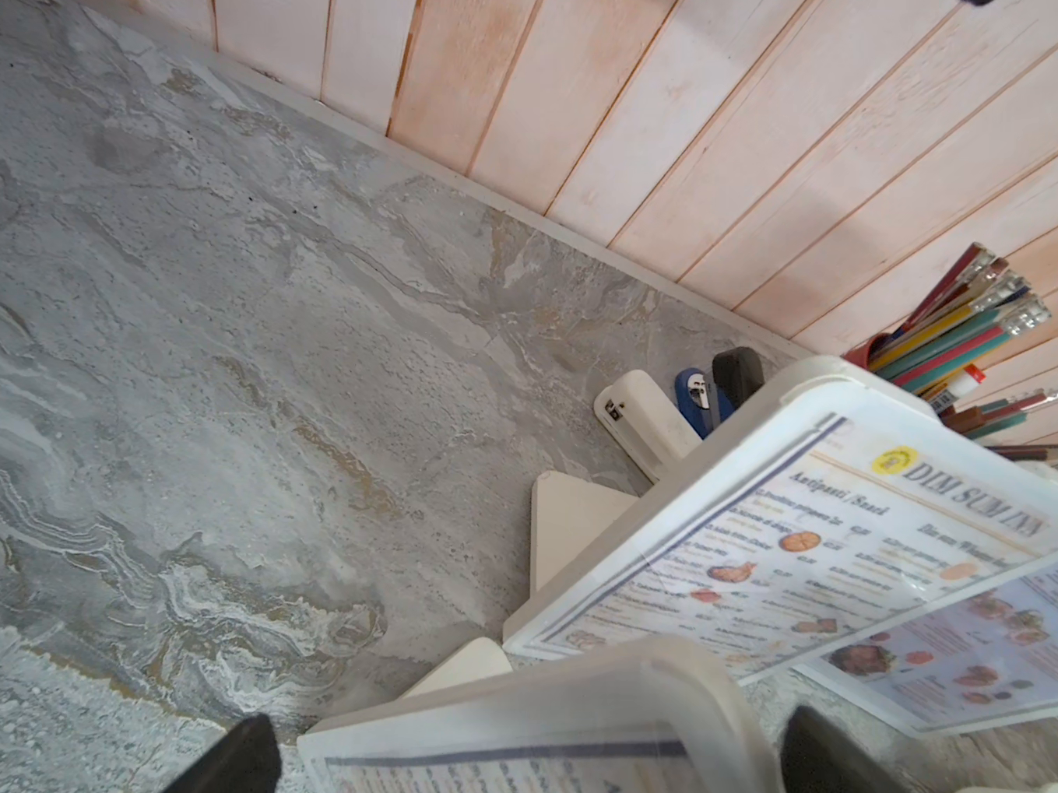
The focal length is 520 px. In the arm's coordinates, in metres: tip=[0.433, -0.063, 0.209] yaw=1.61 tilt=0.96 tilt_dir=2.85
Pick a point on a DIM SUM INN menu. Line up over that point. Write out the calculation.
DIM SUM INN menu: at (880, 517)
Going straight down, the gripper lands at: (436, 714)
Error right in the picture ≈ 0.148 m
Error up in the picture ≈ 0.058 m
Picture right, in the arm's axes = (cos(yaw), sin(yaw)) = (cos(1.61), sin(1.61)) = (-0.039, 0.999)
Picture up, in the arm's axes = (-sin(yaw), cos(yaw)) = (-0.999, -0.039)
Move = error right × picture right + error up × picture up = 0.148 × (-0.039, 0.999) + 0.058 × (-0.999, -0.039) = (-0.064, 0.146) m
Target = tip + move = (0.433, -0.063) + (-0.064, 0.146) = (0.369, 0.083) m
Length of the move = √((-0.064)² + 0.146²) = 0.159 m
Lined up before moving (within 0.02 m)? 0.159 ≥ 0.02, so no
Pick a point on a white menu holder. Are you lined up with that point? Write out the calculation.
White menu holder: at (833, 517)
Going straight down, the gripper lands at: (436, 714)
Error right in the picture ≈ 0.132 m
Error up in the picture ≈ 0.059 m
Picture right, in the arm's axes = (cos(yaw), sin(yaw)) = (cos(1.61), sin(1.61)) = (-0.039, 0.999)
Picture up, in the arm's axes = (-sin(yaw), cos(yaw)) = (-0.999, -0.039)
Move = error right × picture right + error up × picture up = 0.132 × (-0.039, 0.999) + 0.059 × (-0.999, -0.039) = (-0.064, 0.130) m
Target = tip + move = (0.433, -0.063) + (-0.064, 0.130) = (0.369, 0.067) m
Length of the move = √((-0.064)² + 0.130²) = 0.145 m
Lined up (within 0.02 m)? 0.145 ≥ 0.02, so no
